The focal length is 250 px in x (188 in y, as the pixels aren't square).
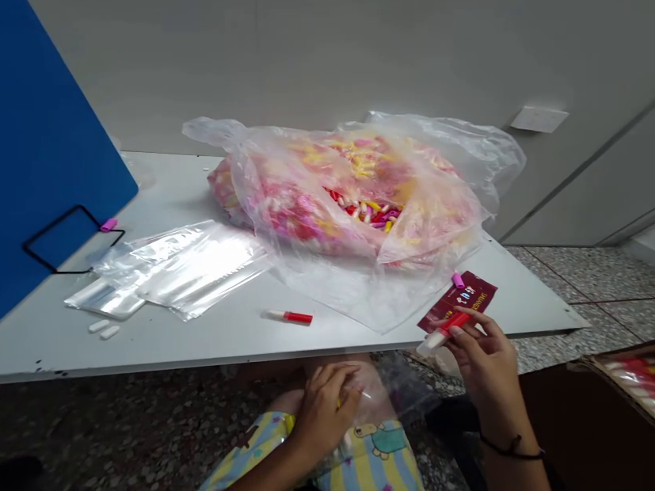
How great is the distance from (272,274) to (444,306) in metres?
0.334

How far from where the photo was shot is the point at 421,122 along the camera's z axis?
0.737m

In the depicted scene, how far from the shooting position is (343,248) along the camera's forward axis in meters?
0.529

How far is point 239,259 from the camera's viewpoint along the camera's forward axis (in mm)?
498

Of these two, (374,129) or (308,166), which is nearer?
(308,166)

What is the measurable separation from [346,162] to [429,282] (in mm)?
476

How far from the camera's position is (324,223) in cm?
49.7

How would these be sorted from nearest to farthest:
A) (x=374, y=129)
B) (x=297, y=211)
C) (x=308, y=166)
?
(x=297, y=211), (x=308, y=166), (x=374, y=129)

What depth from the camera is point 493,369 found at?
0.254m

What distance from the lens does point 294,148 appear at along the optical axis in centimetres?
65.8

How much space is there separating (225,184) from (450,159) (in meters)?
0.625

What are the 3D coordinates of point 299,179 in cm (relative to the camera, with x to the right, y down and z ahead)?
(-6.2, -19.5, 55.2)

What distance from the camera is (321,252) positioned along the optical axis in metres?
0.528

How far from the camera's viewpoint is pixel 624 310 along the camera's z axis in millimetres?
1593

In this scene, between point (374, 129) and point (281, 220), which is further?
point (374, 129)

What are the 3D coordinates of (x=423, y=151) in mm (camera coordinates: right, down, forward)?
(267, -347, 687)

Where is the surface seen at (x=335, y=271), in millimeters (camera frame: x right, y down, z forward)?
(16, 68, 502)

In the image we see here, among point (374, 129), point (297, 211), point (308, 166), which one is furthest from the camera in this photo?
point (374, 129)

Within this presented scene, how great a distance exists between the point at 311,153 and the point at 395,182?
0.825 feet

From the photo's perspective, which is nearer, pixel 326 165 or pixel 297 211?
pixel 297 211

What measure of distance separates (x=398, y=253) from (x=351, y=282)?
0.119 metres

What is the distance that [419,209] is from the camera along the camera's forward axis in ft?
1.880

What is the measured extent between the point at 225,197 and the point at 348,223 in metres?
0.308
